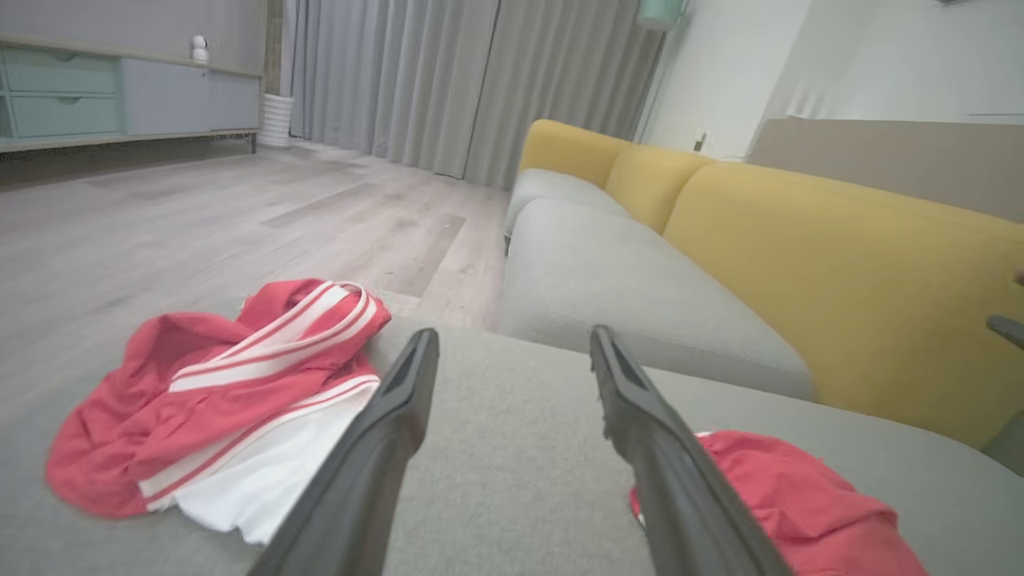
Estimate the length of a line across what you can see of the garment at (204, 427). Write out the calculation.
Actual span ~ 18.6 cm
Edge pixels: (144, 512), (309, 280)
Span in the image = sqrt((309 - 144)**2 + (512 - 280)**2) = 285 px
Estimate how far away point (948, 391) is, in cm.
60.8
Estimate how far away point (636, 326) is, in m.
0.677
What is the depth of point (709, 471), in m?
0.064
